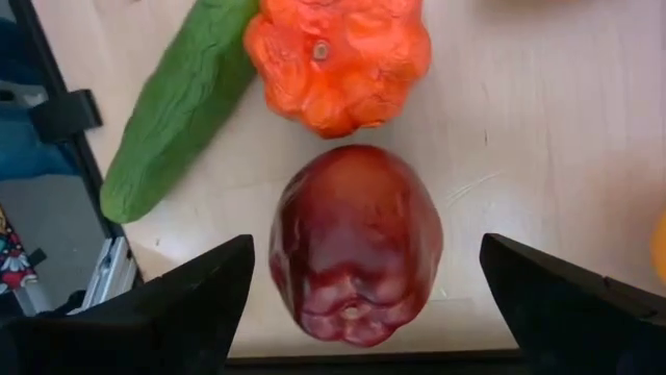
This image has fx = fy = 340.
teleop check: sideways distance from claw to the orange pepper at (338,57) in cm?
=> left by 0.9
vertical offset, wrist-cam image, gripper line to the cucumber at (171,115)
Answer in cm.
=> up by 3.1
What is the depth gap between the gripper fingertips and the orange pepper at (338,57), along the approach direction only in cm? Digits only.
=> 3.4
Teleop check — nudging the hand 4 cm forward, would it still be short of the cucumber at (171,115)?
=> yes
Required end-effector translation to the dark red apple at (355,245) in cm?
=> left by 0.4 / up by 0.1 / forward by 0.0
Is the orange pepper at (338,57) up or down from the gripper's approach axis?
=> up
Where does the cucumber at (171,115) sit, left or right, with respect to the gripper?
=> left
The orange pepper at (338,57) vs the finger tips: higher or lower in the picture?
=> higher
